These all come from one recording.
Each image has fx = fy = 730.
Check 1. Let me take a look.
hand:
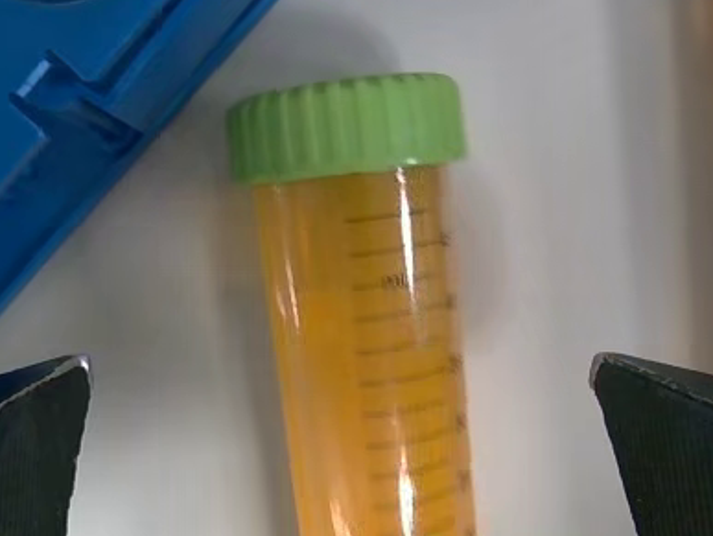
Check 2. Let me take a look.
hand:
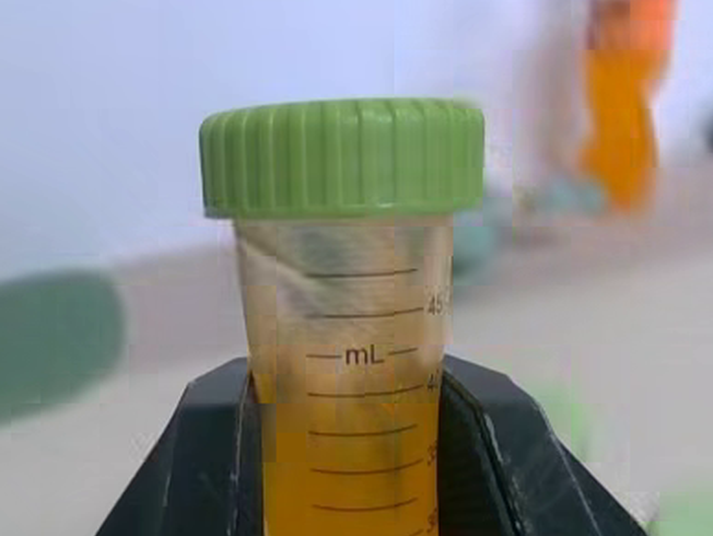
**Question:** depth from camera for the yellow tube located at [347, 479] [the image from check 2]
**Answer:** 8.9 centimetres

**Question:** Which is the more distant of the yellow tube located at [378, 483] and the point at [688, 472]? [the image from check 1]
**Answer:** The yellow tube located at [378, 483]

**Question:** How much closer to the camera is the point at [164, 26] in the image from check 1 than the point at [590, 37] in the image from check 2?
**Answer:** 50.4 centimetres

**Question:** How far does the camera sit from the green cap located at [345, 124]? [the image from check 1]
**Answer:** 10.4 centimetres

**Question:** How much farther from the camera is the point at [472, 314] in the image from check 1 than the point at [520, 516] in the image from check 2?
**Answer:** 5.8 centimetres

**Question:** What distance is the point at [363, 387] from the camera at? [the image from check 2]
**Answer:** 8.7 centimetres

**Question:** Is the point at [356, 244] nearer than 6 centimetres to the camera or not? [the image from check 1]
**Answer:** Nope

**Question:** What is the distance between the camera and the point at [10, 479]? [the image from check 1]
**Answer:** 7.0 centimetres

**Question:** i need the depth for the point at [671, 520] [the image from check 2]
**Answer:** 19.9 centimetres

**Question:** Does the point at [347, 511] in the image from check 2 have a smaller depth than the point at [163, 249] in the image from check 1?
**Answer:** Yep

